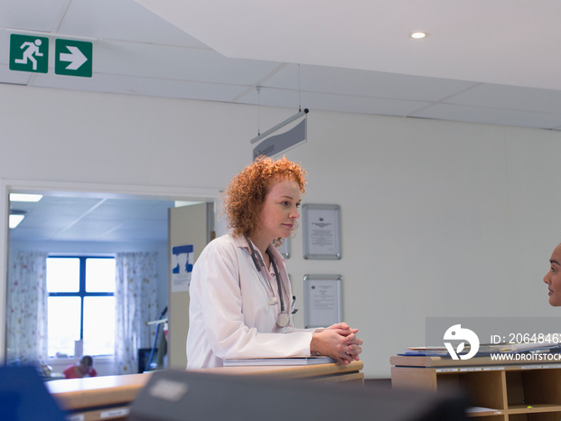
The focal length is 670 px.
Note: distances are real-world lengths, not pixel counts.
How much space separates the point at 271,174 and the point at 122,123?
9.60 ft

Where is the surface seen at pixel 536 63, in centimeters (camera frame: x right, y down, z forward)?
(137, -79, 357)

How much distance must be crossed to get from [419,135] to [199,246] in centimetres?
204

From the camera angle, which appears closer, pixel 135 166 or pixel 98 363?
pixel 135 166

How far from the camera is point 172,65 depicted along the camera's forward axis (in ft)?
14.0

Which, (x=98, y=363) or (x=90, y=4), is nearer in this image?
(x=90, y=4)

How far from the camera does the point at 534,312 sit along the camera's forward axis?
568cm

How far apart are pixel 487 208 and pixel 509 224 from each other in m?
0.25

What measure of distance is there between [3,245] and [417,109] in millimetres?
3242

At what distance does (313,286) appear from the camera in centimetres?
503

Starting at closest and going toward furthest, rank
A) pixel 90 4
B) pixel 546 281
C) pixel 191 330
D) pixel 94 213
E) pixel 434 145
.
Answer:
1. pixel 191 330
2. pixel 546 281
3. pixel 90 4
4. pixel 434 145
5. pixel 94 213

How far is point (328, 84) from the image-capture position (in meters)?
4.66

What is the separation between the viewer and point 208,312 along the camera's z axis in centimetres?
171

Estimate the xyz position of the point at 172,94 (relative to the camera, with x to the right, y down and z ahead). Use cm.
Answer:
(-78, -84, 482)

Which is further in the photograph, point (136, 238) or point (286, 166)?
point (136, 238)

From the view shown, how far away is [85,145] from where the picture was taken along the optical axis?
464 cm

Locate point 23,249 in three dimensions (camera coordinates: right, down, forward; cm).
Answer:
(-486, 74, 1261)

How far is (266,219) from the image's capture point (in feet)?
6.71

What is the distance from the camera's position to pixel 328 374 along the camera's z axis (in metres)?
1.55

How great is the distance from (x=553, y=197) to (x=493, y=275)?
0.98 metres

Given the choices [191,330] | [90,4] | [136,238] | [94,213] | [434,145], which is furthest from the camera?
[136,238]

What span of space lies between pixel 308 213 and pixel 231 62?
1.41 metres

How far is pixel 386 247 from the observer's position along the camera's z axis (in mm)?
5329
